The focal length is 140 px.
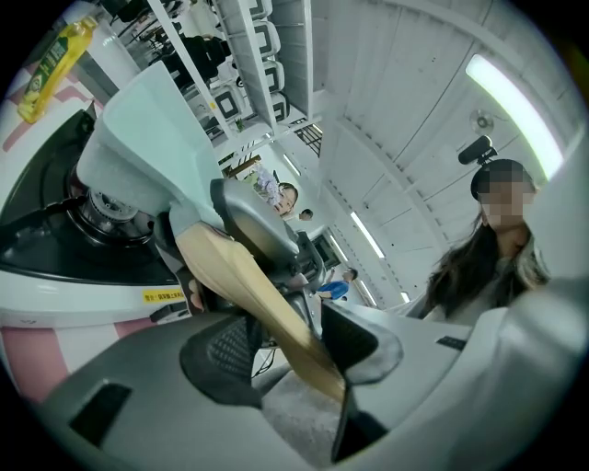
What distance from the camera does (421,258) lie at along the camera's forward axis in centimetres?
207.0

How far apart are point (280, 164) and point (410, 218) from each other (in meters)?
4.45

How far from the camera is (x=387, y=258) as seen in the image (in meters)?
3.18

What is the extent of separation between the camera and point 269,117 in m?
1.06

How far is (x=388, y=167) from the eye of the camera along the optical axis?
1710 millimetres

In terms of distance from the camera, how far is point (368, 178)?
240.1 cm

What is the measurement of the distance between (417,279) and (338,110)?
3689mm

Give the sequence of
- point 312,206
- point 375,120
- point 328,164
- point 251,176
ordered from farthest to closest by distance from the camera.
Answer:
1. point 312,206
2. point 328,164
3. point 375,120
4. point 251,176

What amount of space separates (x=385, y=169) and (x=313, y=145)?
3407 millimetres

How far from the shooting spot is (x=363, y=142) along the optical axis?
72.21 inches

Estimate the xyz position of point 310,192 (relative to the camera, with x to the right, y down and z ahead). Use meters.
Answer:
(0.544, -1.519, 4.723)

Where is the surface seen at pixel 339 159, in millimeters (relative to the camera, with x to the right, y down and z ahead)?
(1011, -1758, 2877)

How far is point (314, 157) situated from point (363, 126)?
262.0cm

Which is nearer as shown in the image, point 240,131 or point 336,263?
point 240,131

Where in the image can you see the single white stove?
(82,285)

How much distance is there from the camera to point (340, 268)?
484.4cm

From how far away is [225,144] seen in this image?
4.570ft

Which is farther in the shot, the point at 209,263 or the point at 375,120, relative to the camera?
the point at 375,120
